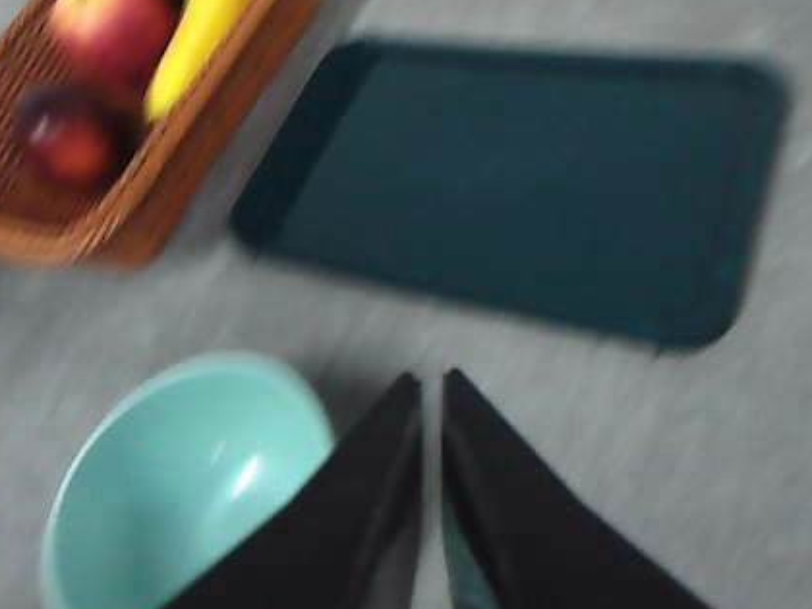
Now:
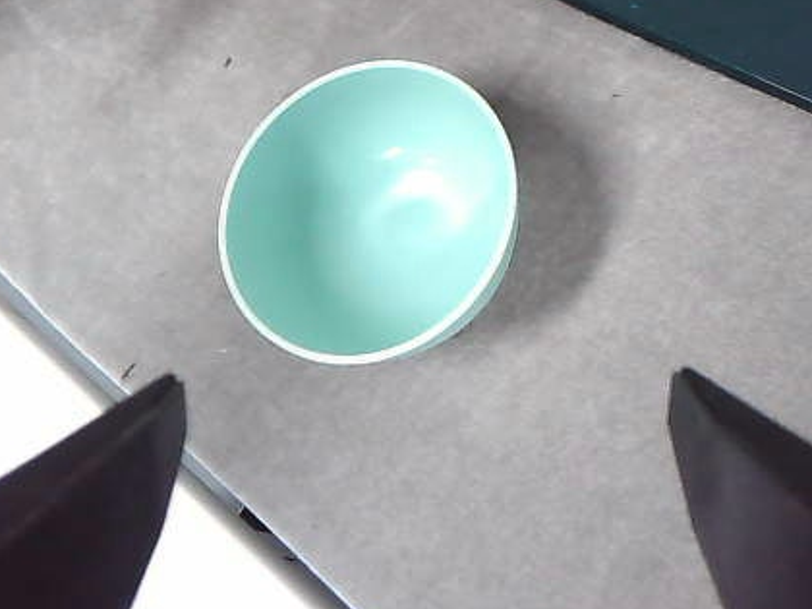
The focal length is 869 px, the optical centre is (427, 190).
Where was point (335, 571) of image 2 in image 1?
out of view
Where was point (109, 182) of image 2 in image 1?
out of view
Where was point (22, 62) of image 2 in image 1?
out of view
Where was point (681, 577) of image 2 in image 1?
out of view
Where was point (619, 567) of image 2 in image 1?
out of view
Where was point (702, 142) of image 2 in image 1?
[507, 377]
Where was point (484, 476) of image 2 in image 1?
out of view
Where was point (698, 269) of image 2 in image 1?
hidden
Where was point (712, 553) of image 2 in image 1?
on the gripper
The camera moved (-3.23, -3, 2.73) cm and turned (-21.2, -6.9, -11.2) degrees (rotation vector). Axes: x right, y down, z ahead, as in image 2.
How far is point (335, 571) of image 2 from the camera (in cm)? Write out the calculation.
In image 1: out of view, so can't triangulate
Estimated depth ≈ 33.7 cm
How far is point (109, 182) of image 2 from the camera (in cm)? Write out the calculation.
In image 1: out of view, so can't triangulate
Estimated depth ≈ 44.3 cm
